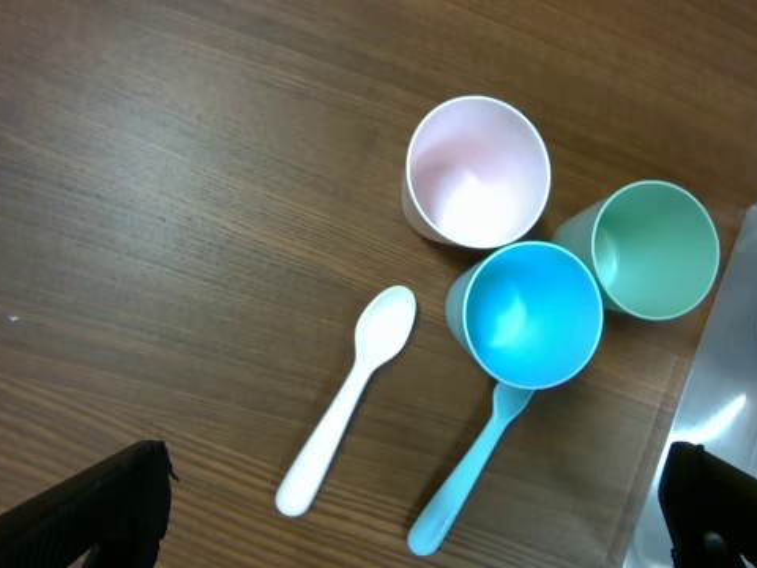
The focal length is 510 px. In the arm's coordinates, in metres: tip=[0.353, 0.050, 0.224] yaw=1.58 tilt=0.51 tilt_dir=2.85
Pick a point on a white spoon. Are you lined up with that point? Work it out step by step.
White spoon: at (384, 325)
Where the gripper would land: (356, 349)
Error right in the picture ≈ 0.018 m
Error up in the picture ≈ 0.015 m
Picture right, in the arm's axes = (cos(yaw), sin(yaw)) = (cos(1.58), sin(1.58)) = (-0.009, 1.000)
Picture up, in the arm's axes = (-sin(yaw), cos(yaw)) = (-1.000, -0.009)
Move = error right * picture right + error up * picture up = 0.018 * (-0.009, 1.000) + 0.015 * (-1.000, -0.009) = (-0.015, 0.018) m
Target = tip + move = (0.353, 0.050) + (-0.015, 0.018) = (0.338, 0.068) m
Length of the move = sqrt((-0.015)^2 + 0.018^2) = 0.023 m
Lined up (within 0.02 m)? 0.023 >= 0.02, so no
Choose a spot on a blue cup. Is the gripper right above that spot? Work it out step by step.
Blue cup: at (524, 305)
Where the gripper would land: (356, 349)
Error right in the picture ≈ 0.109 m
Error up in the picture ≈ 0.029 m
Picture right, in the arm's axes = (cos(yaw), sin(yaw)) = (cos(1.58), sin(1.58)) = (-0.009, 1.000)
Picture up, in the arm's axes = (-sin(yaw), cos(yaw)) = (-1.000, -0.009)
Move = error right * picture right + error up * picture up = 0.109 * (-0.009, 1.000) + 0.029 * (-1.000, -0.009) = (-0.030, 0.109) m
Target = tip + move = (0.353, 0.050) + (-0.030, 0.109) = (0.323, 0.159) m
Length of the move = sqrt((-0.030)^2 + 0.109^2) = 0.113 m
Lined up (within 0.02 m)? 0.113 >= 0.02, so no
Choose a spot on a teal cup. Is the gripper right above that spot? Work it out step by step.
Teal cup: at (644, 239)
Where the gripper would land: (356, 349)
Error right in the picture ≈ 0.186 m
Error up in the picture ≈ 0.072 m
Picture right, in the arm's axes = (cos(yaw), sin(yaw)) = (cos(1.58), sin(1.58)) = (-0.009, 1.000)
Picture up, in the arm's axes = (-sin(yaw), cos(yaw)) = (-1.000, -0.009)
Move = error right * picture right + error up * picture up = 0.186 * (-0.009, 1.000) + 0.072 * (-1.000, -0.009) = (-0.074, 0.185) m
Target = tip + move = (0.353, 0.050) + (-0.074, 0.185) = (0.279, 0.235) m
Length of the move = sqrt((-0.074)^2 + 0.185^2) = 0.199 m
Lined up (within 0.02 m)? 0.199 >= 0.02, so no
